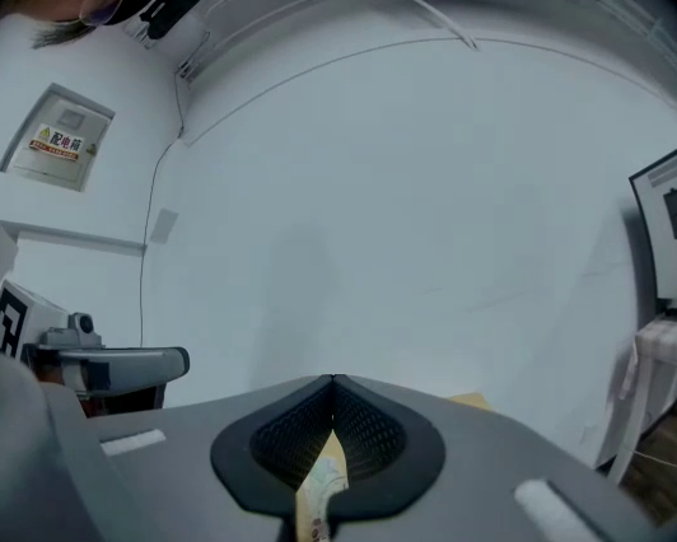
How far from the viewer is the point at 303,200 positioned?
61.6 centimetres

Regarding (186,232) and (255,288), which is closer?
(255,288)

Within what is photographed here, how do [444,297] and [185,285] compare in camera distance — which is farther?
[185,285]

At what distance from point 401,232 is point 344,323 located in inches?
12.01

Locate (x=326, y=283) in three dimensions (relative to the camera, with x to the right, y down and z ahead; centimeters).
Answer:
(-3.6, 3.6, 56.4)

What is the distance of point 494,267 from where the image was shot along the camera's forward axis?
1.437ft

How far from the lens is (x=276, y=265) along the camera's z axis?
2.034 feet

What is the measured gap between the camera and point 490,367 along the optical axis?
40.9cm

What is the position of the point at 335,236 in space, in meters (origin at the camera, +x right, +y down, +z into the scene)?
(-0.009, -0.105, 0.572)

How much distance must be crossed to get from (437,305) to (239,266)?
2.182ft

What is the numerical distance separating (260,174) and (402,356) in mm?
805

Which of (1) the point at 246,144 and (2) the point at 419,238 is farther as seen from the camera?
(1) the point at 246,144

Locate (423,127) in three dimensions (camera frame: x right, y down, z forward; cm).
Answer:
(27.7, -47.2, 52.7)

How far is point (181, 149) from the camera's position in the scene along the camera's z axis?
2.857ft

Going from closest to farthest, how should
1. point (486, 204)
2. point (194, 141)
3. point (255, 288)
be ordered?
point (486, 204) < point (255, 288) < point (194, 141)

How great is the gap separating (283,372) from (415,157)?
31.76 inches

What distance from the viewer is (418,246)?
0.503 metres

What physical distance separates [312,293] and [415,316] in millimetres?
303

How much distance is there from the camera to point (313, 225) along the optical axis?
59.7 cm

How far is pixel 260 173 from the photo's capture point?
0.686 meters

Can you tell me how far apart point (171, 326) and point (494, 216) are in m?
1.407

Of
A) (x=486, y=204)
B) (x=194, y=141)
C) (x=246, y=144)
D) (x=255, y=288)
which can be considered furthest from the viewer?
(x=194, y=141)

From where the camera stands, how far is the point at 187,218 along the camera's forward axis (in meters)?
0.804
